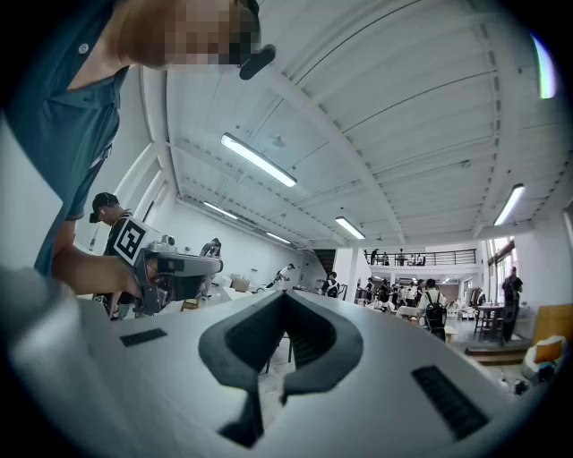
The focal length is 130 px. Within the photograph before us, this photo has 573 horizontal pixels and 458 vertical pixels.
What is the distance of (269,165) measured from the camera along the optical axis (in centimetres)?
166.3

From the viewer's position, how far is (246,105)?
3.918 ft

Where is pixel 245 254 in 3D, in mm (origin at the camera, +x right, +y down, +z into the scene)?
(-1738, 1146, 5348)

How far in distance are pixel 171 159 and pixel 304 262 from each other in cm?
660.9

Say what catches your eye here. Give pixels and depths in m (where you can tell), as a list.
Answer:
- marker cube (130,238)
- white ribbed ceiling (385,116): 0.921 m
- railed balcony (406,262)
- teal sleeve (63,125)

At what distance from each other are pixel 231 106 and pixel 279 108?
611 millimetres

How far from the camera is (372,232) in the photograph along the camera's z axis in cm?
342.0

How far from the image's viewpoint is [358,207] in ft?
8.375

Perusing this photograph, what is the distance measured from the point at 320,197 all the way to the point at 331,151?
1123mm

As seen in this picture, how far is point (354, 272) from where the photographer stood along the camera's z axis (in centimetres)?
389.5

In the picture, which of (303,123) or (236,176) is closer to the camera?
(303,123)

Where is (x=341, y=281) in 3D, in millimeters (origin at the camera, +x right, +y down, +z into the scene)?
(2004, 2055, 4673)

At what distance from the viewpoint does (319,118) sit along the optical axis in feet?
3.548

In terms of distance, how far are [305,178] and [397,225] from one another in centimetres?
222.5

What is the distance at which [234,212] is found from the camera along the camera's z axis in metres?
4.728

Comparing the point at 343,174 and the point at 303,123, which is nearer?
the point at 303,123

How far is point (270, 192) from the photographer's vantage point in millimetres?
2867

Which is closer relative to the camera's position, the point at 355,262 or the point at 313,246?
the point at 355,262
